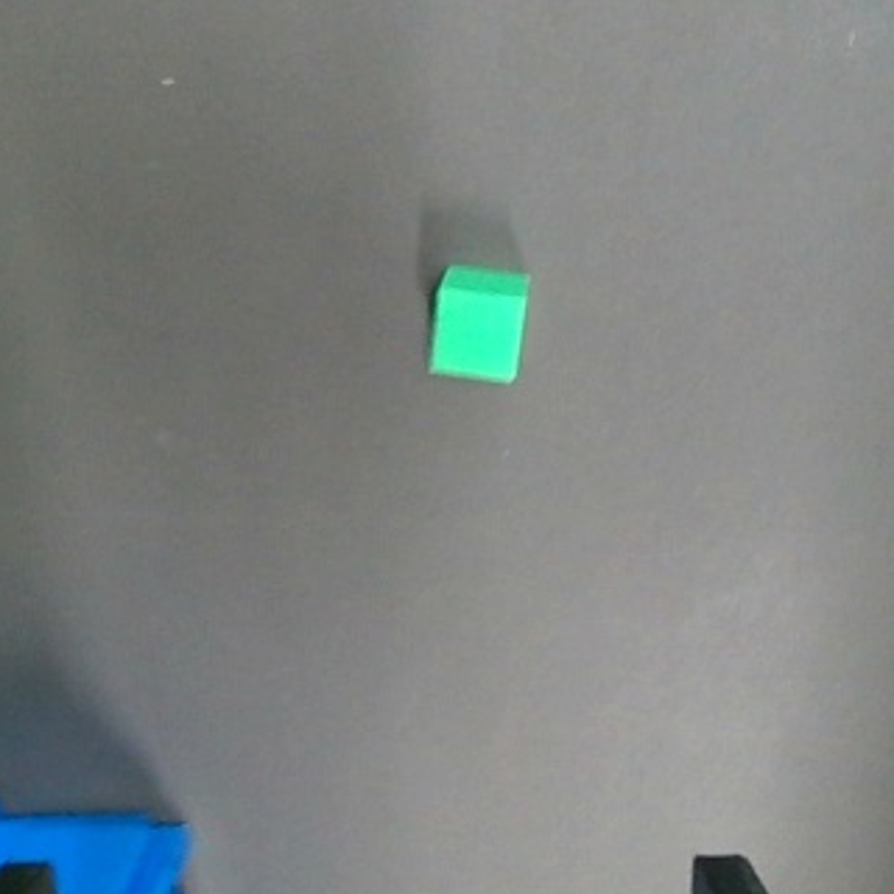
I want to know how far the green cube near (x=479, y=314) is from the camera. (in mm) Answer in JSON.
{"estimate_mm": 436}
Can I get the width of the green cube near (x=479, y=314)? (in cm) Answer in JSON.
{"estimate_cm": 3.6}
